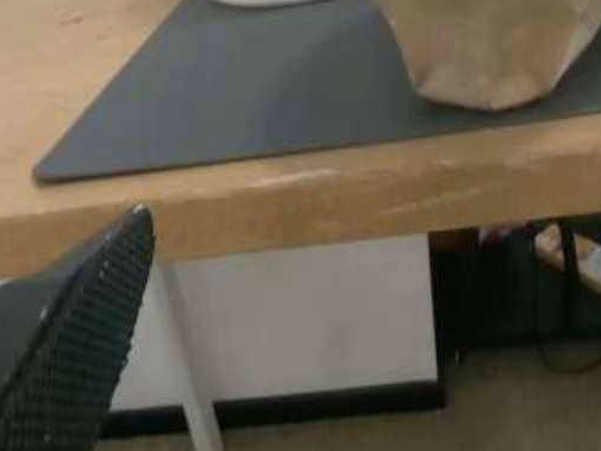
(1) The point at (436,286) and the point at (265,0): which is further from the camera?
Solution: The point at (436,286) is further away.
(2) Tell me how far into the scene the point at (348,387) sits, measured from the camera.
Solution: That's 112.7 cm.
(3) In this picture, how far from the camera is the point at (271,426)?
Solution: 114.8 cm.
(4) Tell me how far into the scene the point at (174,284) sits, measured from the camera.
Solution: 105.9 cm or so.
